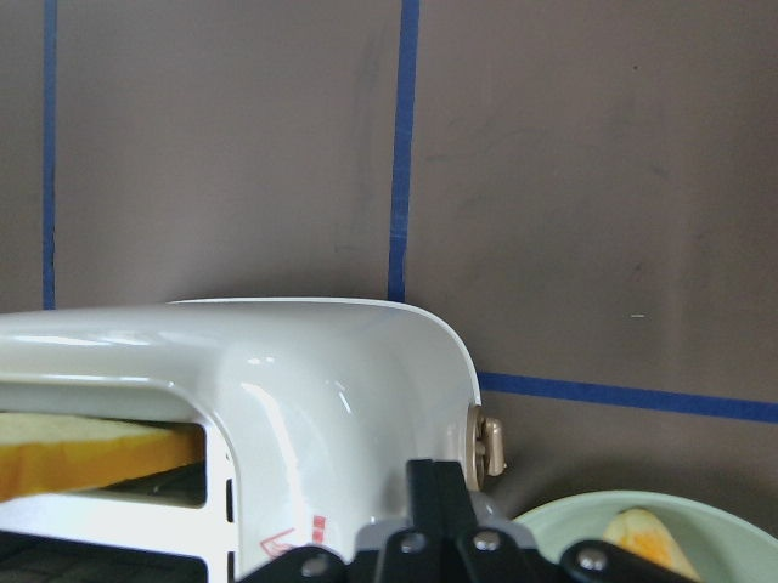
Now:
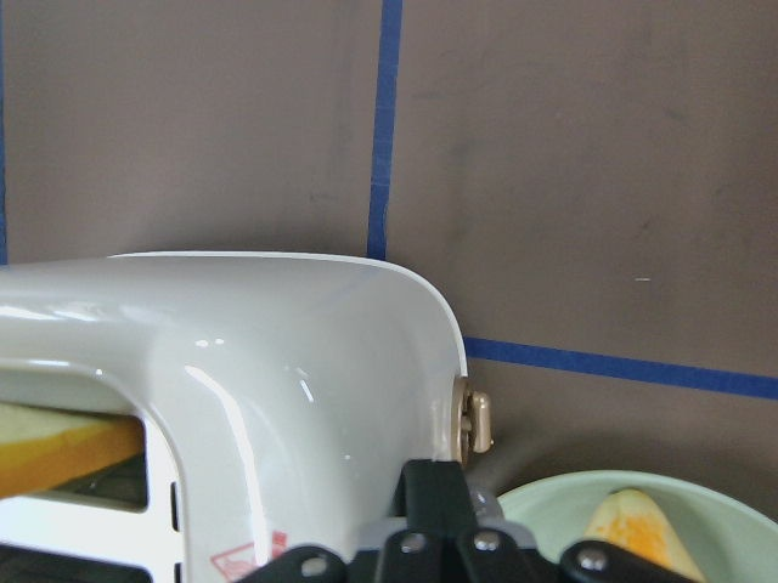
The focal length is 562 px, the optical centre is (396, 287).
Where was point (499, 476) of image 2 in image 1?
[515, 499]
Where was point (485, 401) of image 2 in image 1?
[497, 426]
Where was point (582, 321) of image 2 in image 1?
[585, 354]
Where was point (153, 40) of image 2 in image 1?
[192, 113]
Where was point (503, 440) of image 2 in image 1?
[517, 466]
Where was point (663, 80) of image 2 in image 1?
[646, 141]
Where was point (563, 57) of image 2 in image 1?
[558, 123]
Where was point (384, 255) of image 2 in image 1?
[403, 298]
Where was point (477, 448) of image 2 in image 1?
[491, 472]
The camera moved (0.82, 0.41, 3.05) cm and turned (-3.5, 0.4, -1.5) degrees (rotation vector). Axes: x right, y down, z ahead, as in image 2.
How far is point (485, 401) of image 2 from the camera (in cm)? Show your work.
Match in image 1: (497, 426)
Lens distortion: small
Without the rotation = (497, 426) rotated by (3.5, -0.4, 1.5) degrees = (488, 392)
Parallax in y = 392 - 401 = -9 px, too small to triangulate
Depth ~ 23.6 cm
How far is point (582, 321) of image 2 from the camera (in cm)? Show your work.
Match in image 1: (585, 354)
Lens distortion: small
Without the rotation = (585, 354) rotated by (3.5, -0.4, 1.5) degrees = (578, 324)
Parallax in x = 578 - 582 = -4 px, too small to triangulate
Depth ~ 26.5 cm
